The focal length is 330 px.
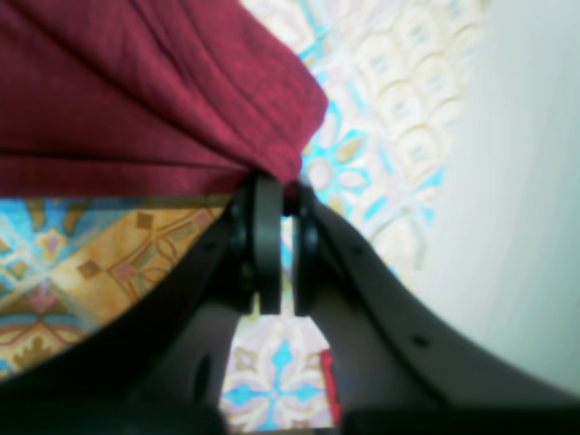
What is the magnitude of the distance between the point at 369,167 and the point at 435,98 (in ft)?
0.195

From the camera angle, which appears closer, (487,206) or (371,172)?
(371,172)

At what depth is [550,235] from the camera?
25.6cm

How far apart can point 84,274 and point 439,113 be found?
213mm

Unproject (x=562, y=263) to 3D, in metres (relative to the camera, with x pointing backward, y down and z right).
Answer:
(-0.267, 0.036, 0.216)

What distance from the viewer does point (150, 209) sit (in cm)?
15.6

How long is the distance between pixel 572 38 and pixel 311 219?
265 mm

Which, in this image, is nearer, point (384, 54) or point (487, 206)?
point (384, 54)

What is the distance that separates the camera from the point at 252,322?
0.593ft

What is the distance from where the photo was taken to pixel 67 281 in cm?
14.9

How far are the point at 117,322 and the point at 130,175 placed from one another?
0.094m

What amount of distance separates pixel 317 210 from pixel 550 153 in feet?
0.769

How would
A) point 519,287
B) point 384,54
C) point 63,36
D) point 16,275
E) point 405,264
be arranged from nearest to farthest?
point 63,36 < point 16,275 < point 384,54 < point 405,264 < point 519,287

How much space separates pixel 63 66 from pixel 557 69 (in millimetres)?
295

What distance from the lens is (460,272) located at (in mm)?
229

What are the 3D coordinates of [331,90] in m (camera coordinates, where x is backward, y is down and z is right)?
(-0.176, -0.067, 0.022)

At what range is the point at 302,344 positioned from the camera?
19.3cm

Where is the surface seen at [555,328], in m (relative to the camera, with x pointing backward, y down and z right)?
(-0.278, 0.092, 0.219)

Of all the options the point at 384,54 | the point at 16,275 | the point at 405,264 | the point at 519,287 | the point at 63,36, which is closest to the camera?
the point at 63,36

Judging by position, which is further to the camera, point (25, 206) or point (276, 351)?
point (276, 351)

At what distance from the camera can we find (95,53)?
12.4cm

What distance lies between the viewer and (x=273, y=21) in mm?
161

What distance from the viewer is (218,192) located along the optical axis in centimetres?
14.8
